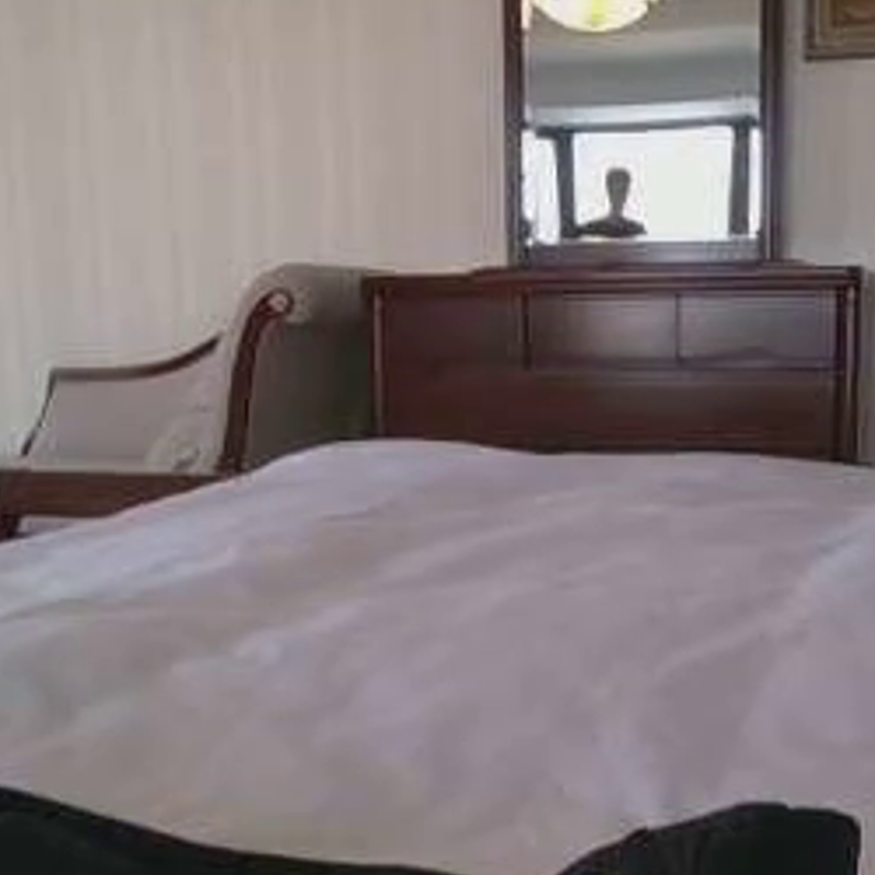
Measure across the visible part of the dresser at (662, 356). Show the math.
Actual span ≈ 112.1 cm
Opposite edges: (377, 346), (856, 363)
Span in pixels = sqrt((856 - 377)^2 + (363 - 346)^2) = 479 px
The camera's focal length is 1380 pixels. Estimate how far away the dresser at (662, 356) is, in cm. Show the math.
Depth = focal length * actual span / span in pixels = 1380 * 112.1 / 479 = 323.0 cm
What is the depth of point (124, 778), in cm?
54.0
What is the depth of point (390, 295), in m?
3.234
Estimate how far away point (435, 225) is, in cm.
365.9
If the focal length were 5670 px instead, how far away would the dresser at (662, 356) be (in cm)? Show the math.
Depth = focal length * actual span / span in pixels = 5670 * 112.1 / 479 = 1326.9 cm
